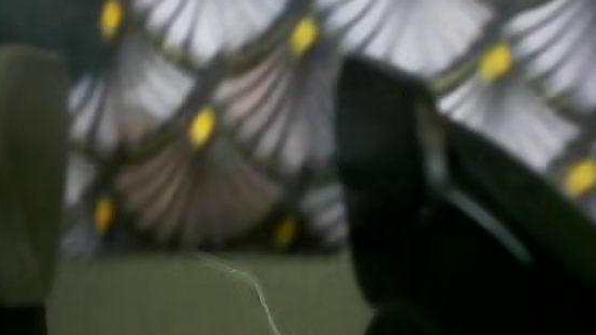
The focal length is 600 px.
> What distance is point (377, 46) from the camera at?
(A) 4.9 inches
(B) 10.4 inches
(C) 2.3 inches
A
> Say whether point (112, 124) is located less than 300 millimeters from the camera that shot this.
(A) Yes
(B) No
A
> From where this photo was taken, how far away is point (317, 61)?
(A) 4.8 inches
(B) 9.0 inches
A
